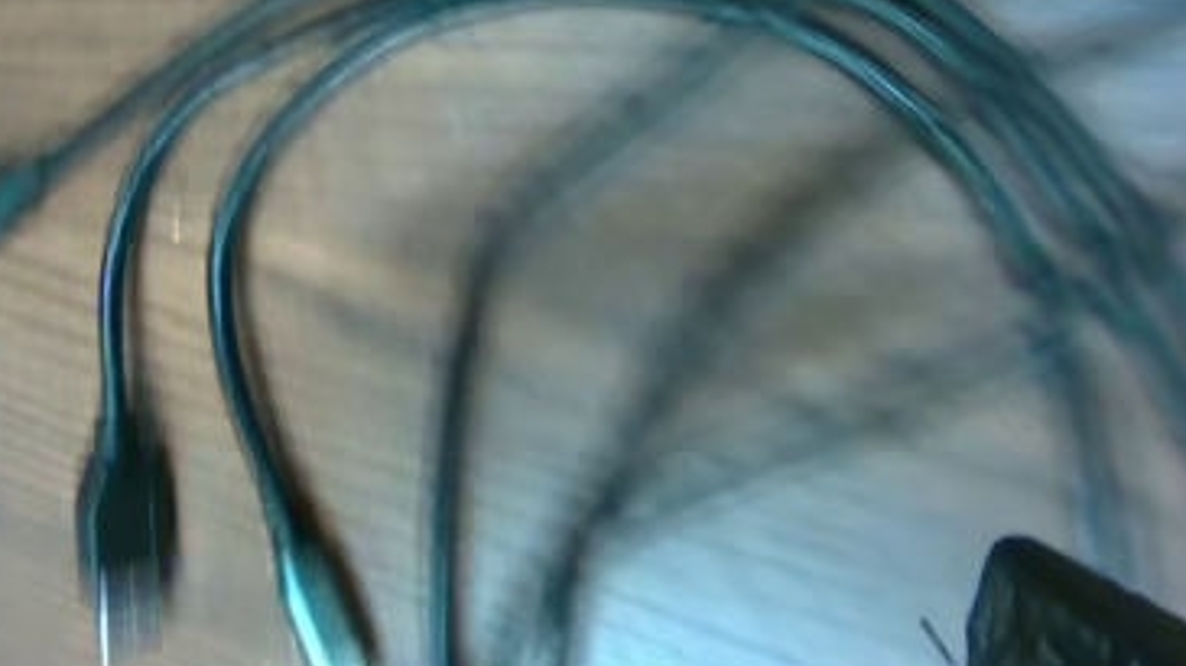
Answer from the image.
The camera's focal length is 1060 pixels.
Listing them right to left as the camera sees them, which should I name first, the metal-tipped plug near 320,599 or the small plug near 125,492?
the metal-tipped plug
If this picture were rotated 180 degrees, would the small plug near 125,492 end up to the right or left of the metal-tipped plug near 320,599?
right
